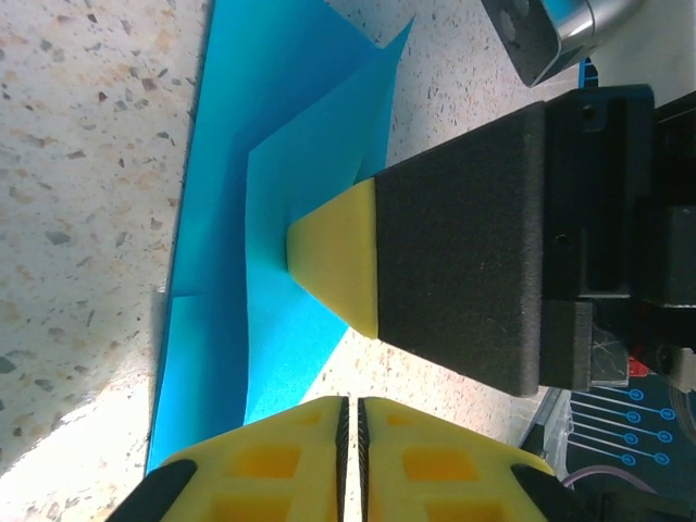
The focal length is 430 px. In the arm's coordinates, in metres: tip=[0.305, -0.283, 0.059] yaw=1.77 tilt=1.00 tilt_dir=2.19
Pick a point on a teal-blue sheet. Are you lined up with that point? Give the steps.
Teal-blue sheet: at (294, 119)
Spot straight below the gripper: (216, 367)
Gap right in the picture ≈ 0.031 m
Gap up in the picture ≈ 0.074 m
Picture right, in the arm's axes = (cos(yaw), sin(yaw)) = (cos(1.77), sin(1.77)) = (-0.198, 0.980)
Picture up, in the arm's axes = (-sin(yaw), cos(yaw)) = (-0.980, -0.198)
Move = gap right × picture right + gap up × picture up = 0.031 × (-0.198, 0.980) + 0.074 × (-0.980, -0.198) = (-0.079, 0.016) m
Target = tip + move = (0.305, -0.283) + (-0.079, 0.016) = (0.226, -0.267) m
Length of the move = √((-0.079)² + 0.016²) = 0.081 m
Lined up (within 0.02 m)? 0.081 ≥ 0.02, so no
